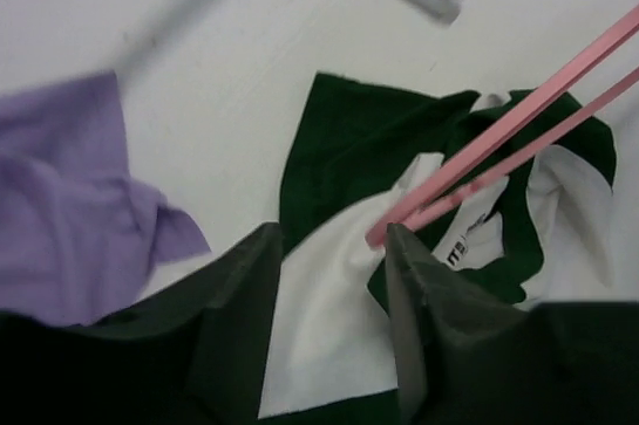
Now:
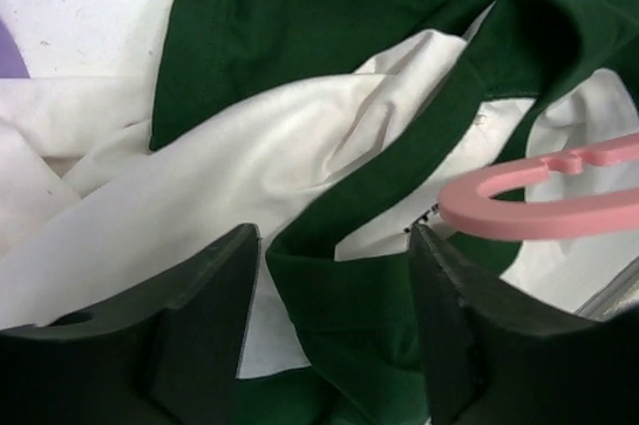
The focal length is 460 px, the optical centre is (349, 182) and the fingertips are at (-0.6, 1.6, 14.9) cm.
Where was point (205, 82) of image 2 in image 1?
[305, 222]
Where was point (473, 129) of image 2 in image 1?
[466, 200]
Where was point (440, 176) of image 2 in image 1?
[455, 229]
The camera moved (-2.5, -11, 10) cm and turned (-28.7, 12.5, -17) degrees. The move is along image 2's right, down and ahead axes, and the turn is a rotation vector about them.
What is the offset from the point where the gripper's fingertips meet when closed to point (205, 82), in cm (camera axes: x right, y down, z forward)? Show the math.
Match in image 1: (305, 222)
Lens distortion: small
Without the rotation = (305, 222) rotated by (28.7, -12.5, 17) degrees = (216, -56)
Parallax in y = -56 - 82 = -138 px
Pixels from centre = -56 - 182 = -238 px
Depth = (focal length * move down - pixels from centre * move ahead) / parallax = (460 * (-11) - (-238) * 10) / (-138) = (-5060 - (-2380)) / (-138) = -2680 / (-138) = 19.4 cm
Right of the camera = (x - centre x) * depth / focal length = (205 - 349) * 19.4 / 460 = -6.1 cm
Down from the camera = (y - centre y) * depth / focal length = (82 - 182) * 19.4 / 460 = -4.2 cm
From the fingertips = (right, down, depth) - fingertips = (-6.1, -4.2, 19.4) - (-0.6, 1.6, 14.9) = (-5.5, -5.8, 4.5) cm
Between the fingers? no
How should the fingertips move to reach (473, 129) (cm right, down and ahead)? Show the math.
Match in image 1: (466, 200)
Lens distortion: small
Without the rotation = (466, 200) rotated by (28.7, -12.5, 17) degrees = (394, -18)
Parallax in y = -18 - 129 = -147 px
Pixels from centre = -18 - 182 = -200 px
Depth = (focal length * move down - pixels from centre * move ahead) / parallax = (460 * (-11) - (-200) * 10) / (-147) = (-5060 - (-2000)) / (-147) = -3060 / (-147) = 20.8 cm
Right of the camera = (x - centre x) * depth / focal length = (473 - 349) * 20.8 / 460 = 5.6 cm
Down from the camera = (y - centre y) * depth / focal length = (129 - 182) * 20.8 / 460 = -2.4 cm
From the fingertips = (right, down, depth) - fingertips = (5.6, -2.4, 20.8) - (-0.6, 1.6, 14.9) = (6.2, -4.0, 5.9) cm
Between the fingers? no
